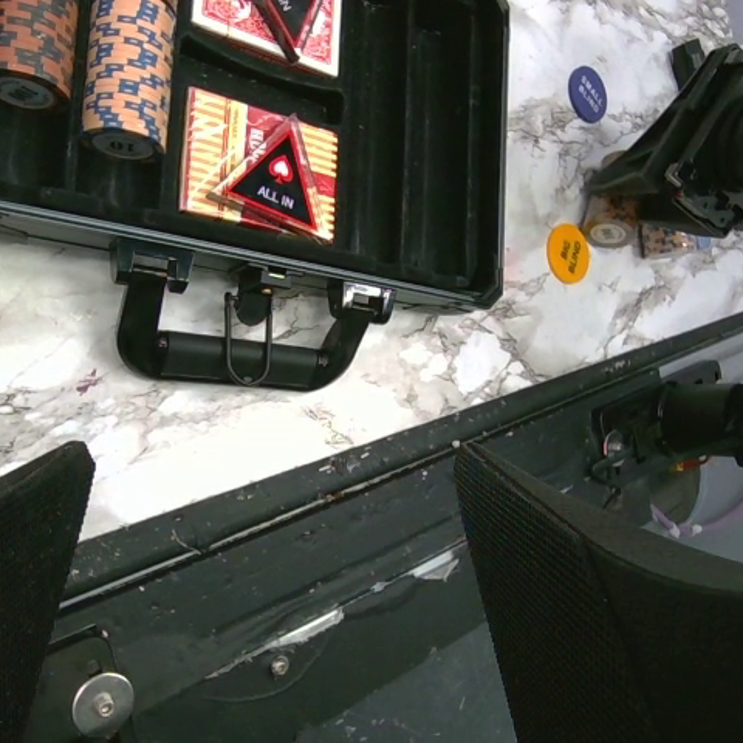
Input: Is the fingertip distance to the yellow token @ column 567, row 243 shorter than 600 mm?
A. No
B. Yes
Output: B. Yes
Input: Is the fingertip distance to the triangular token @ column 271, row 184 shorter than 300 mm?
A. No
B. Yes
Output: B. Yes
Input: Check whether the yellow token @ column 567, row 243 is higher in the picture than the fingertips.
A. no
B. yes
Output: B. yes
